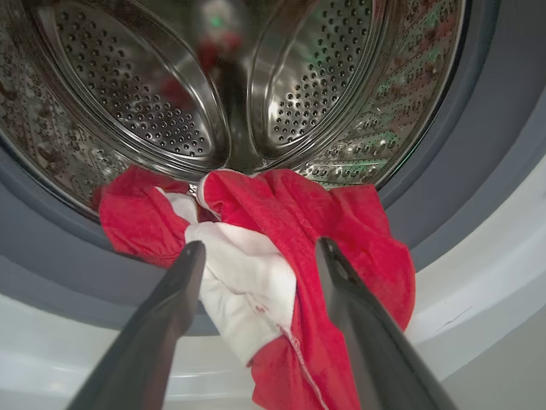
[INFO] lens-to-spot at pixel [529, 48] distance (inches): 5
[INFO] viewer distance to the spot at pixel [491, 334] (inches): 11
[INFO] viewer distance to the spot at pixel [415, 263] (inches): 7
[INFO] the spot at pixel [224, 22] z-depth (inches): 13
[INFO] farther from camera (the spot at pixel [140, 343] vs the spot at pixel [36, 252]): spot at pixel [36, 252]
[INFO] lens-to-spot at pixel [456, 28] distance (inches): 6
